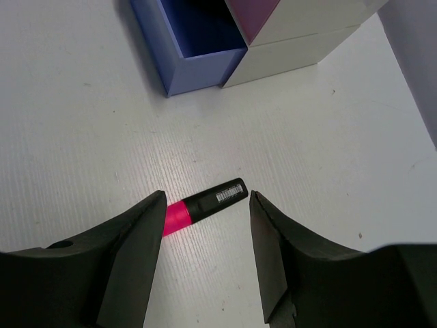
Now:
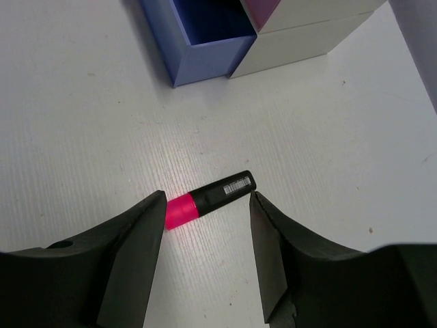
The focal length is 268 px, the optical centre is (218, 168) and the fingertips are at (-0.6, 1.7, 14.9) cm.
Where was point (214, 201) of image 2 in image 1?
[206, 209]
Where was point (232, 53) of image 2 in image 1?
[224, 65]
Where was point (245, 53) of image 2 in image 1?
[237, 64]
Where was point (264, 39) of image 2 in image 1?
[255, 51]
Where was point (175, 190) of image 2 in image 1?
[168, 197]
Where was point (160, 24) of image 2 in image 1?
[154, 37]
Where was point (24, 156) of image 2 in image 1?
[20, 165]
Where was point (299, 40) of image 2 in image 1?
[289, 52]
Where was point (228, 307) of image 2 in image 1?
[220, 312]
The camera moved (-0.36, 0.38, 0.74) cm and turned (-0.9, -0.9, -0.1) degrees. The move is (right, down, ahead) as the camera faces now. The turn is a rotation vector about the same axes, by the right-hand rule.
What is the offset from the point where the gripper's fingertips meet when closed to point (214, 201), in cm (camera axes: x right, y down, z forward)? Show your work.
In image 1: (206, 209)
Lens distortion: small
Without the rotation = (206, 209) rotated by (0.9, 0.9, 0.1) degrees = (210, 205)
Disparity in x = 210 - 214 = -4 px, too small to triangulate
Depth by eye ≈ 26.9 cm
Right of the camera = (x - centre x) × depth / focal length = (214 - 218) × 26.9 / 268 = -0.4 cm
Down from the camera = (y - centre y) × depth / focal length = (201 - 168) × 26.9 / 268 = 3.3 cm
From the fingertips = (right, down, depth) - fingertips = (-0.4, 3.3, 26.9) - (-0.6, 1.7, 14.9) = (0.2, 1.6, 12.0) cm
Between the fingers? no
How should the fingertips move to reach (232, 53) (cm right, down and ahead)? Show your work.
In image 1: (224, 65)
Lens distortion: small
Without the rotation = (224, 65) rotated by (0.9, 0.9, 0.1) degrees = (228, 60)
Disparity in y = 60 - 53 = 7 px, too small to triangulate
Depth by eye ≈ 27.1 cm
Right of the camera = (x - centre x) × depth / focal length = (232 - 218) × 27.1 / 268 = 1.4 cm
Down from the camera = (y - centre y) × depth / focal length = (53 - 168) × 27.1 / 268 = -11.6 cm
From the fingertips = (right, down, depth) - fingertips = (1.4, -11.6, 27.1) - (-0.6, 1.7, 14.9) = (2.0, -13.3, 12.2) cm
Between the fingers? no
